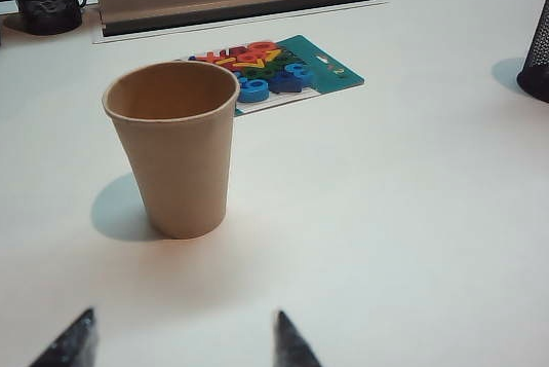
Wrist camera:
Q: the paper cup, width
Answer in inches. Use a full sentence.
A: The paper cup is roughly 2.4 inches across.
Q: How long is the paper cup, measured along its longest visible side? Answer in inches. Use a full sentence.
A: The longest visible dimension of the paper cup is 4.2 inches.
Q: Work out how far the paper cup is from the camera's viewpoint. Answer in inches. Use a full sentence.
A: The photo places the paper cup at a depth of 11.9 inches.
